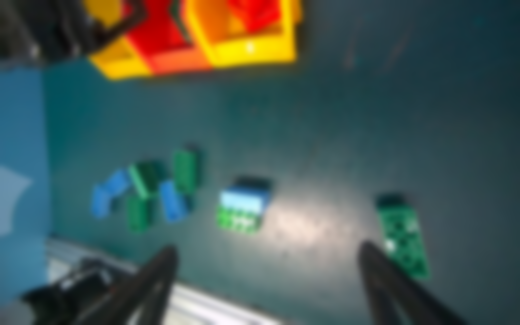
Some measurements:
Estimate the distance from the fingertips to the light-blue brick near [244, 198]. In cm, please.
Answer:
Around 15.1 centimetres to the light-blue brick near [244, 198].
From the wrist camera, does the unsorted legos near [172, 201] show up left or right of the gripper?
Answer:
That's left.
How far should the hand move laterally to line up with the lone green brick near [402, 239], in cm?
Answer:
14.8 centimetres to the right, more or less.
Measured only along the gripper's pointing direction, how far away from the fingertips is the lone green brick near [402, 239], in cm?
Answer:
About 6.7 centimetres.
